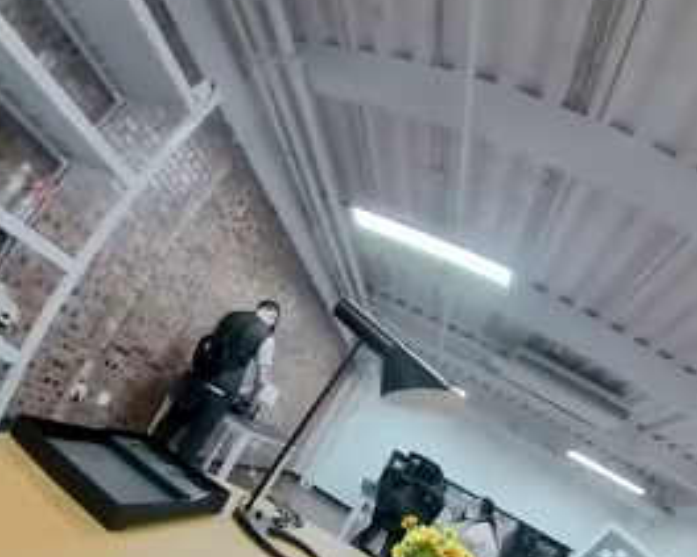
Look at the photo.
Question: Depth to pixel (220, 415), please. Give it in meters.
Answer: About 2.638 meters.

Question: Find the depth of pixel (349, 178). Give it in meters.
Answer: About 3.684 meters.

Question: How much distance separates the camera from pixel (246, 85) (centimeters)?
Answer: About 278.5 centimeters.

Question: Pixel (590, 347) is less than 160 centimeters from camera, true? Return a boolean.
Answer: False

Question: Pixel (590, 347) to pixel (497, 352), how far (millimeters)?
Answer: About 1505 millimeters.

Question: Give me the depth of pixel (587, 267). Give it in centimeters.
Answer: About 279.8 centimeters.

